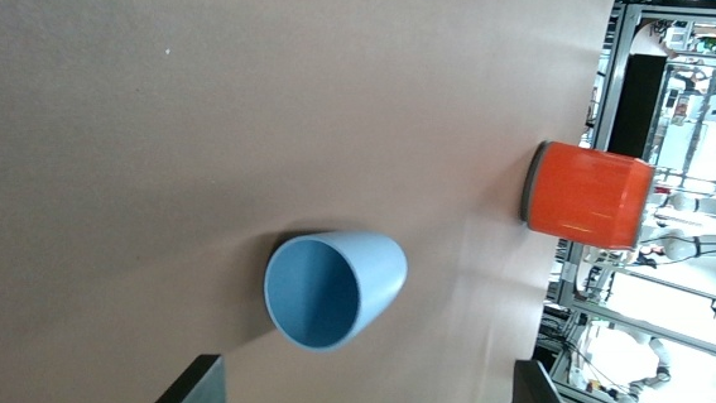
Teleop here, how wide is the cup so I can set the jaws?
a: 10.1 cm
b: 2.1 cm
c: 1.0 cm
d: 4.6 cm
a: 10.1 cm
